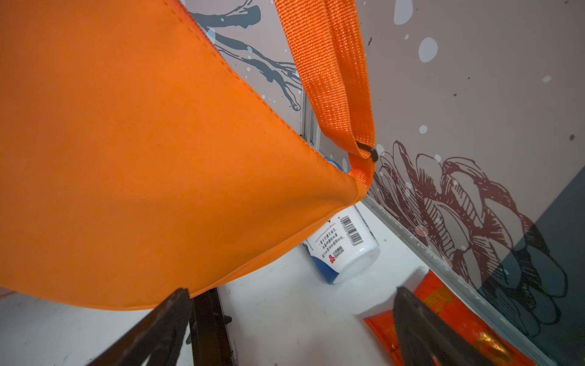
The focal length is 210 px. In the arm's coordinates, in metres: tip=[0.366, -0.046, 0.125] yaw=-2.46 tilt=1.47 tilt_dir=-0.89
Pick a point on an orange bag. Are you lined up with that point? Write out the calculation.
Orange bag: pixel (163, 186)
Spot straight below the gripper: below the image
Gap right in the image ≈ -0.066 m
Gap up in the image ≈ 0.034 m
Image right, in the arm's axes = (cos(yaw), sin(yaw)) = (cos(-2.46), sin(-2.46)) = (-0.777, -0.630)
Image up, in the arm's axes = (-sin(yaw), cos(yaw)) = (0.630, -0.777)
Move = gap right × image right + gap up × image up = -0.066 × (-0.777, -0.630) + 0.034 × (0.630, -0.777) = (0.073, 0.015) m
New position = tip + move = (0.366, -0.046) + (0.073, 0.015) = (0.439, -0.031) m
Distance to move = √(0.073² + 0.015²) = 0.075 m
Lined up (within 0.02 m)? 0.075 ≥ 0.02, so no
